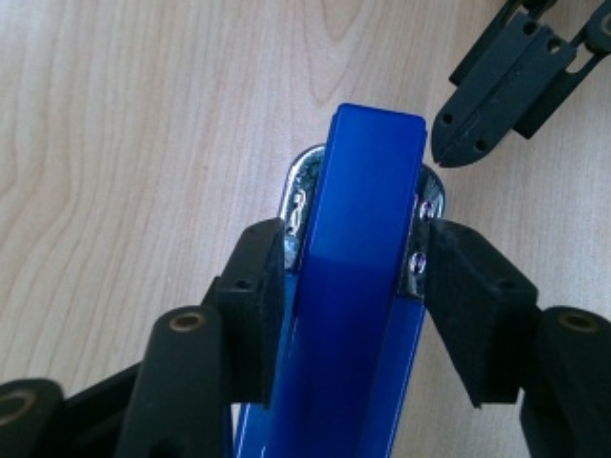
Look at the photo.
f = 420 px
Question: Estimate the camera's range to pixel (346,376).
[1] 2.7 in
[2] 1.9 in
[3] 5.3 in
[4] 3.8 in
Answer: 4

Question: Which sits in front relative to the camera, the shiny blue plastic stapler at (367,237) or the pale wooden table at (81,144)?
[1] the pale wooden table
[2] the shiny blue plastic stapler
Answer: 2

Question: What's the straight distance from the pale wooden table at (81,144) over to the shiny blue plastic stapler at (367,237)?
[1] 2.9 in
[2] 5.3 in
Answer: 2

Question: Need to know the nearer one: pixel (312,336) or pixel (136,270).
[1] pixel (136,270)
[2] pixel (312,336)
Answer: 2

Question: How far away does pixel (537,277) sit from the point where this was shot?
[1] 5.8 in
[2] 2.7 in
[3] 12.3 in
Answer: 1

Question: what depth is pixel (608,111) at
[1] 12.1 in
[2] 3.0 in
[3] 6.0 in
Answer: 3

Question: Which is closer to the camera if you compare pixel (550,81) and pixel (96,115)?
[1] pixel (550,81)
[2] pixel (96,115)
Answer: 1

